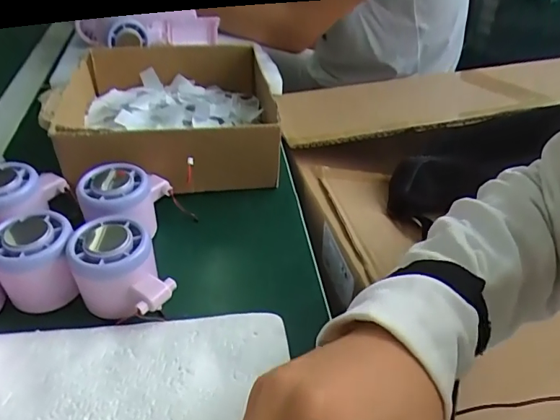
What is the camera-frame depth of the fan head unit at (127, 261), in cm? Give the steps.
Edges: (101, 217), (142, 315)
Physical span across the view ≈ 7.5 cm
Span in pixels = √((142 − 101)² + (315 − 217)²) = 106 px
Focal length ≈ 470 px
Distance = focal length × physical span / span in pixels = 470 × 7.5 / 106 = 33.3 cm
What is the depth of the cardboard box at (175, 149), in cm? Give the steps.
Edges: (48, 132), (281, 132)
Physical span across the view ≈ 24.5 cm
Span in pixels = 281 − 48 = 233 px
Distance = focal length × physical span / span in pixels = 470 × 24.5 / 233 = 49.4 cm
